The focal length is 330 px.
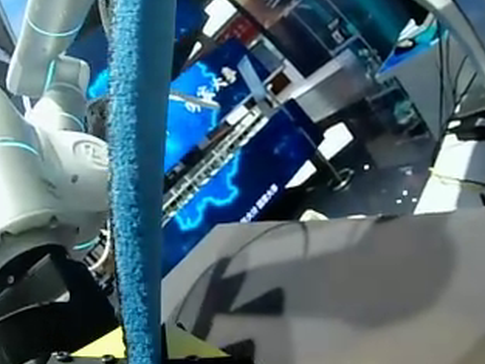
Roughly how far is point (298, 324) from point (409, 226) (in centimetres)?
16.6

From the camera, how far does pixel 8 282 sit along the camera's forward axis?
0.526ft

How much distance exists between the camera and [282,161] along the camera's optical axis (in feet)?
8.898

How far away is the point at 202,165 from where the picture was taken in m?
2.558

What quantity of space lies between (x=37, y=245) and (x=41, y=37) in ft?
1.222

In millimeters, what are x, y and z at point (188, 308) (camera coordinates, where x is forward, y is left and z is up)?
(582, 96, -240)

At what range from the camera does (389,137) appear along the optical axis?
93.19 inches

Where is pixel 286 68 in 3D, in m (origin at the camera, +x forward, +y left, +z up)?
(4.047, -0.605, 1.442)

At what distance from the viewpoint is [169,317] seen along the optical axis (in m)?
0.605

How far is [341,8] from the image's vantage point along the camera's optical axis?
1.846m

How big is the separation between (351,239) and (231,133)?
2286 mm

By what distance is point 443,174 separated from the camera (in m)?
0.692

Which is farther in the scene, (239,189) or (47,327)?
(239,189)

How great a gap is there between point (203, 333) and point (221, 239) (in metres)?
0.363

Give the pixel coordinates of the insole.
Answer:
(143, 112)

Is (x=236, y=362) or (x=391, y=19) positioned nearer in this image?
(x=236, y=362)

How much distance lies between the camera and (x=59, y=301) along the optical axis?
148mm

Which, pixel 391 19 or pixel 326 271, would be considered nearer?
pixel 326 271
